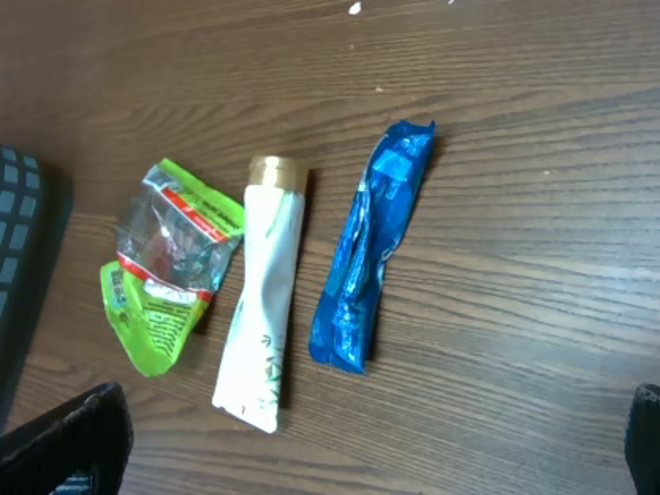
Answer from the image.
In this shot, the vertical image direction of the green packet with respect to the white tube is up.
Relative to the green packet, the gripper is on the right.
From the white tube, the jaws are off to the right as seen in the photo.
